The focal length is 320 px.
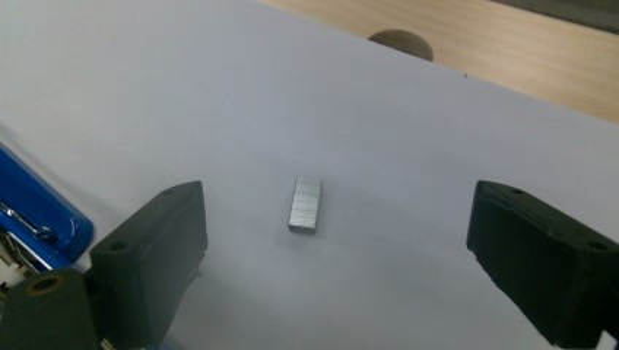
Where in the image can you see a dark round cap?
[400, 43]

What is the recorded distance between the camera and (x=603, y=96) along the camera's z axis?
19.6 centimetres

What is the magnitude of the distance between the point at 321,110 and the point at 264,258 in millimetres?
86

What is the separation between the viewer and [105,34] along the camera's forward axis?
0.700ft

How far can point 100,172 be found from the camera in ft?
0.547

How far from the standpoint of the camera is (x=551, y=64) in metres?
0.210

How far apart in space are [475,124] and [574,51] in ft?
0.390

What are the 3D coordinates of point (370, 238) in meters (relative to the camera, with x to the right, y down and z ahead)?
(0.028, 0.029, 0.144)

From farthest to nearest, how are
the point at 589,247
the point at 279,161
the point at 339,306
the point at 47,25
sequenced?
the point at 47,25 > the point at 279,161 > the point at 339,306 > the point at 589,247

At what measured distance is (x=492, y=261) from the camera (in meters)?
0.086

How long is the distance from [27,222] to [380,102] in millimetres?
178

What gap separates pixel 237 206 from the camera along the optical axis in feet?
0.507

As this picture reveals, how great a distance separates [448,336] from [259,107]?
143 millimetres

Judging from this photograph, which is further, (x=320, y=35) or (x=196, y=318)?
(x=320, y=35)

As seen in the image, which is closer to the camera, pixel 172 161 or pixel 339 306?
pixel 339 306

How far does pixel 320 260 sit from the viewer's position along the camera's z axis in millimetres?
141

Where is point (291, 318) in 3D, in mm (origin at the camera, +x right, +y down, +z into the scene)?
(-7, 60, 131)

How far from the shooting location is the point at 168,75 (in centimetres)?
19.4
